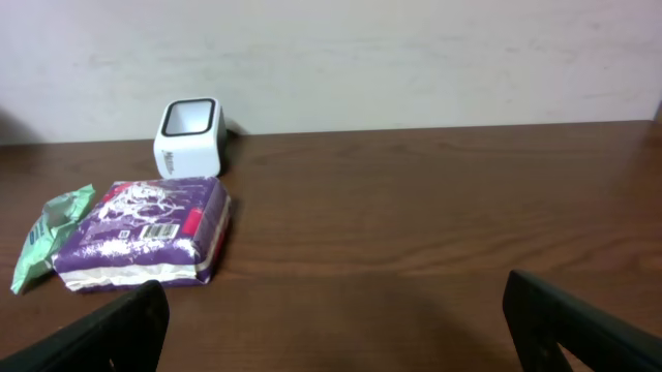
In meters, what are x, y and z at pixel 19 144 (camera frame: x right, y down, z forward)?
(-0.600, -0.079, 0.646)

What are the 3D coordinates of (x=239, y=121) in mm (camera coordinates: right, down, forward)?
(-161, -115, 613)

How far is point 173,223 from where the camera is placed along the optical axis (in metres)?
0.31

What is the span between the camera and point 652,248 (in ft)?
1.07

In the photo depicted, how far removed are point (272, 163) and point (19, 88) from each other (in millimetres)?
485

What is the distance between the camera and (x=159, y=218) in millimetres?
313

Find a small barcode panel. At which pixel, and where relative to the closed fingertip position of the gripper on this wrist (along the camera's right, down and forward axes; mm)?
(155,233), offset (-154, 9, 205)

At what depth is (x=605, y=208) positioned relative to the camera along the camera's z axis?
1.258 feet

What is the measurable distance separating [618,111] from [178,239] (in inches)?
28.97

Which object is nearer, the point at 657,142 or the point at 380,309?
the point at 380,309

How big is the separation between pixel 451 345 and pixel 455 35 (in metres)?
0.47

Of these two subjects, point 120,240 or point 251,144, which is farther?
point 251,144

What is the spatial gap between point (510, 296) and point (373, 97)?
0.53 metres

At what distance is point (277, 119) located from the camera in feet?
2.00

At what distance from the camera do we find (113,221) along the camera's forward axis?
30.9cm

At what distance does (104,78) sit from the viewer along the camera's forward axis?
57.4cm

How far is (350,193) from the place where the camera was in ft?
1.43

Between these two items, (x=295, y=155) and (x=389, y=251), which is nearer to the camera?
(x=389, y=251)
